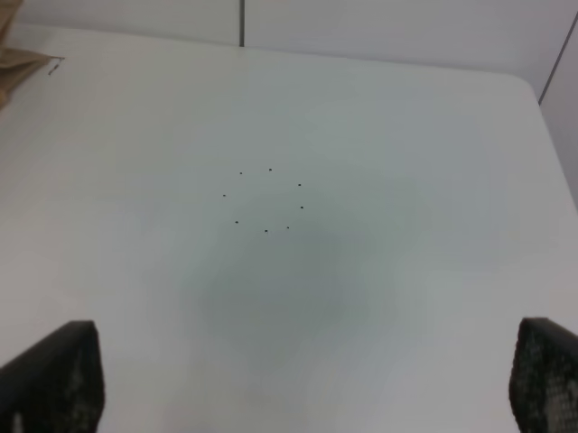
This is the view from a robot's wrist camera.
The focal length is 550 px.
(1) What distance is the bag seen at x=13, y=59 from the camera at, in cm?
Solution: Depth: 61.6 cm.
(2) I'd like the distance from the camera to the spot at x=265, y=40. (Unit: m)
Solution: 0.706 m, roughly.
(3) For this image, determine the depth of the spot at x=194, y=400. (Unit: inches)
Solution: 15.5 in from the camera.
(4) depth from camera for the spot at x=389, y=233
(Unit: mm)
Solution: Roughly 509 mm from the viewpoint.
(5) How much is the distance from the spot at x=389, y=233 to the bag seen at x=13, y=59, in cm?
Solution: They're about 45.4 cm apart.
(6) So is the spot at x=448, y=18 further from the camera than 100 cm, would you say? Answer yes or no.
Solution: No.
